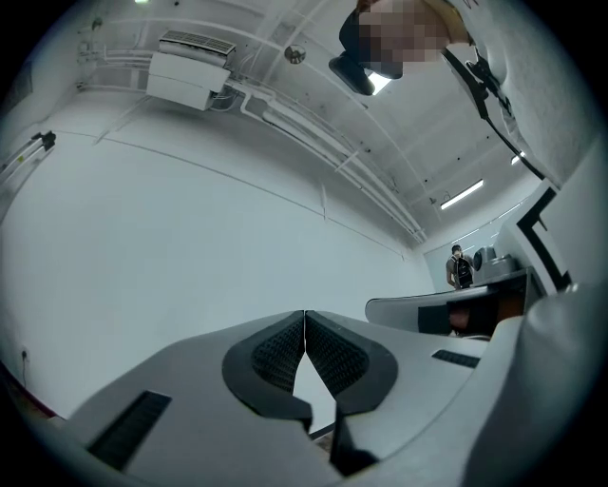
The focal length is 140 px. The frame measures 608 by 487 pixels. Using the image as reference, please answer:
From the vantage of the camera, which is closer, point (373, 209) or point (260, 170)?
point (260, 170)

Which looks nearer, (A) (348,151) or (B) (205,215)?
(B) (205,215)

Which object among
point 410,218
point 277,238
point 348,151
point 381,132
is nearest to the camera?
point 277,238

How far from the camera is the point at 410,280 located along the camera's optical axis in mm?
2610

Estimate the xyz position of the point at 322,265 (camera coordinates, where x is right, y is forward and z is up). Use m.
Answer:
(0.168, 1.276, -0.219)

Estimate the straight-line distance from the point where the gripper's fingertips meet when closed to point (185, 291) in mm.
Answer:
840

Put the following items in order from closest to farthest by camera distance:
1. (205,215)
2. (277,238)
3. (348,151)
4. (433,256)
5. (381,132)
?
(205,215) < (277,238) < (348,151) < (381,132) < (433,256)

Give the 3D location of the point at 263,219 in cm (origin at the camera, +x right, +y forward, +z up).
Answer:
(-31.8, 110.1, 17.7)

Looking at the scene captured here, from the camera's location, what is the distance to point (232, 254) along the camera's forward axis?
0.85 meters

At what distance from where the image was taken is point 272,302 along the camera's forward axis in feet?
2.89

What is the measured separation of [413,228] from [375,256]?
1.85 metres

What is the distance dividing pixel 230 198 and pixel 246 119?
55.45 inches

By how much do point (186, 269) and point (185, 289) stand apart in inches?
4.35

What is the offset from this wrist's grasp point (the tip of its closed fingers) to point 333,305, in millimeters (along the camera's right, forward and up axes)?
(252, 1057, -503)

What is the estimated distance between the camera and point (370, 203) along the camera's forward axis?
2720mm

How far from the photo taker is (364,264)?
1.71m

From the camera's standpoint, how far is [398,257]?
2.58m

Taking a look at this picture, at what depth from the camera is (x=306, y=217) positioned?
1.41 m

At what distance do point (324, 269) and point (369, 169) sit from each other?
1421mm

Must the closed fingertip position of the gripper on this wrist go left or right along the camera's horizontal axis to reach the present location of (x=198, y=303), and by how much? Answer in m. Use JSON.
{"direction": "left", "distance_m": 0.573}

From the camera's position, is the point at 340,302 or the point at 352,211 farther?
the point at 352,211

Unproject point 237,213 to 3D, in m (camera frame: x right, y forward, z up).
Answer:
(-0.487, 0.979, 0.205)

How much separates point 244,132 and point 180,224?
4.400 feet

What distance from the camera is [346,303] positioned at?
4.143 ft

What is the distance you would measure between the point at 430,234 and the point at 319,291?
4.08m

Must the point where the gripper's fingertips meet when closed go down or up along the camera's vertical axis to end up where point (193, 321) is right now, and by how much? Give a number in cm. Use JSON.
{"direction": "down", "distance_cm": 36.4}

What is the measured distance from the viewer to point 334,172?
228.5 cm
